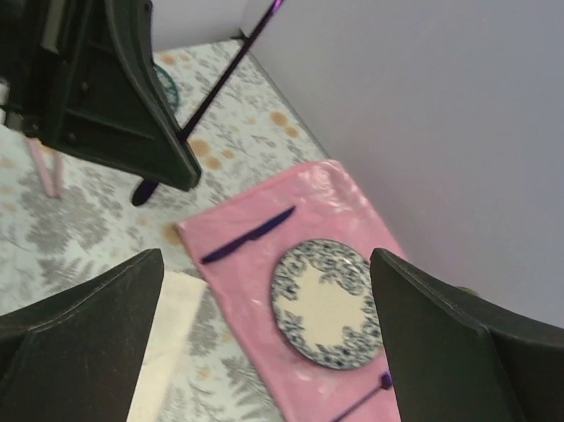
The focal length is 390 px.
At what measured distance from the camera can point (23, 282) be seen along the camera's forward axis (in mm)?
496

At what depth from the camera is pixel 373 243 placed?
728mm

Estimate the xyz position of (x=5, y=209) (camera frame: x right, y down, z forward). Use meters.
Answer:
(-0.388, -0.003, 0.529)

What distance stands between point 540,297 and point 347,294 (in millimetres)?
298

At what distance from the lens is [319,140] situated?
2.798 ft

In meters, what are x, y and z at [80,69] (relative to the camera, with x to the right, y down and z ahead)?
(-0.109, -0.077, 0.205)

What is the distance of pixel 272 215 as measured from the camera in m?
0.69

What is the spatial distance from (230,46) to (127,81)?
73.4 cm

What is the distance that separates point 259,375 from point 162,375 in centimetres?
14.2

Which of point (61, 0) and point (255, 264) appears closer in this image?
point (61, 0)

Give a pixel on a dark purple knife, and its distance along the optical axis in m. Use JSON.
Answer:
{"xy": [249, 236], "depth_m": 0.655}

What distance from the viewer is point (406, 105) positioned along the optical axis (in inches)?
26.75

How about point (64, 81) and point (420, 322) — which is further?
point (64, 81)

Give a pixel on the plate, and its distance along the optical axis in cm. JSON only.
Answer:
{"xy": [326, 302], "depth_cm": 64.8}

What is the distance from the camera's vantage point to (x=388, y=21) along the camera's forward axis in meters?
0.65

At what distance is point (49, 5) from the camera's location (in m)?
0.19

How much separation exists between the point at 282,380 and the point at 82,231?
35.9cm

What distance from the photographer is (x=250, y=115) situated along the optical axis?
80.0 cm

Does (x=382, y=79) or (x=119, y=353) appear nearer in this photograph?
(x=119, y=353)
